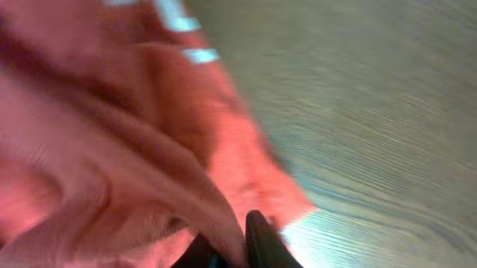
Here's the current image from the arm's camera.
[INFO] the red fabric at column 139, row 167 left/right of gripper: Left
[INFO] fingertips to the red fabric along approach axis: 0.046 metres
